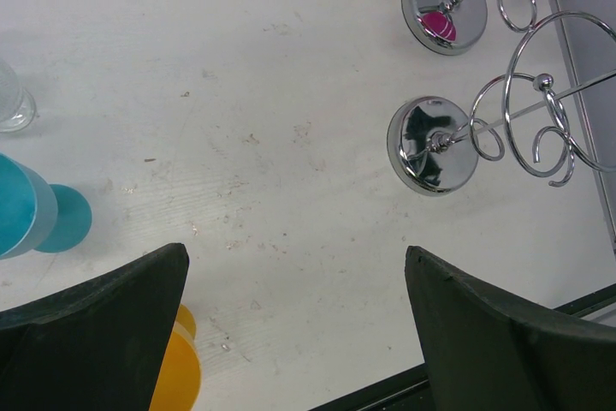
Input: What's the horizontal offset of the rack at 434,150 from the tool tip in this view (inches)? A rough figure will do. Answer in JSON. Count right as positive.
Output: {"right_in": 7}
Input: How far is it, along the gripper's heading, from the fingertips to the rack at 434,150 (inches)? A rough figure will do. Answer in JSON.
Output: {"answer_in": 13}
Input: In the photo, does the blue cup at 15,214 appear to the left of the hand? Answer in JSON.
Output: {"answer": true}
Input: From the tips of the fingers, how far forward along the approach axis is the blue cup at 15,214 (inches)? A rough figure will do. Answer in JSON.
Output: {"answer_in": 5}
